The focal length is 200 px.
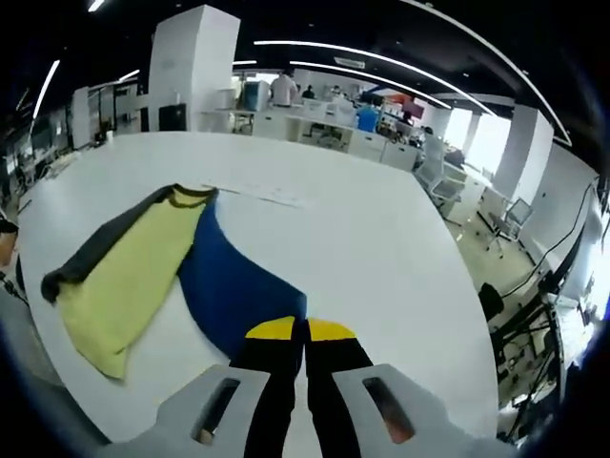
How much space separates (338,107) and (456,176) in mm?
1630

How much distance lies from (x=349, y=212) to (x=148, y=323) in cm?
47.1

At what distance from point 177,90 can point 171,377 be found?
319.1cm

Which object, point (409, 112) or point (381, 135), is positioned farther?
point (409, 112)

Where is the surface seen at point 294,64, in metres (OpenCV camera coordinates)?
(-0.221, -5.904, 5.417)

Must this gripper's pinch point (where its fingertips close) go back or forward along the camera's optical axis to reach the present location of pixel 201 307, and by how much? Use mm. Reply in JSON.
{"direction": "forward", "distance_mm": 88}

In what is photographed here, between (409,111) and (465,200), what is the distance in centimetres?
288.4

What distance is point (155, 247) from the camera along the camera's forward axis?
28.5 centimetres

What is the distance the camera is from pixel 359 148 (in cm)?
204.9

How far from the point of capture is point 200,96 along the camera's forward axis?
2150 millimetres

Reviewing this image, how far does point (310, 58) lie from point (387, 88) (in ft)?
10.469

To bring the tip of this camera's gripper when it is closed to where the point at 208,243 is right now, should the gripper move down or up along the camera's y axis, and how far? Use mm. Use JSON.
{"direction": "up", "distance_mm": 35}

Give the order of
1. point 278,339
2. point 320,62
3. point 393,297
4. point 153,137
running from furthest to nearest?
point 320,62 > point 153,137 > point 393,297 > point 278,339

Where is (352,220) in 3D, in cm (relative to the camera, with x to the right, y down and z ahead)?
(11.8, -2.1, 45.7)

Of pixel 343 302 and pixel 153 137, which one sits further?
pixel 153 137

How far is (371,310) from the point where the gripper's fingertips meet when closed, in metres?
0.183

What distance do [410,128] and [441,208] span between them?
168.1cm

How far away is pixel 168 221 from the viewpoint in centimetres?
35.0

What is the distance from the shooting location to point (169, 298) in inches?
9.15

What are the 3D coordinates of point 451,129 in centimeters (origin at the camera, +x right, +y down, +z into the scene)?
(536.9, -360.6, 506.2)

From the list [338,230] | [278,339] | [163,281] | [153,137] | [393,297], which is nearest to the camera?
[278,339]

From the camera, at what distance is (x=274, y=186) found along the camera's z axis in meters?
0.538

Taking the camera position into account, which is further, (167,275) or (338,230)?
(338,230)

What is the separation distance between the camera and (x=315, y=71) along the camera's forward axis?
575.4 centimetres

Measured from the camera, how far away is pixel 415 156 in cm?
195.6

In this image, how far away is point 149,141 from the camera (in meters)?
0.859

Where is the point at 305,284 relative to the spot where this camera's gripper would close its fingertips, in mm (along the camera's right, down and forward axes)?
(-5, 27, 170)
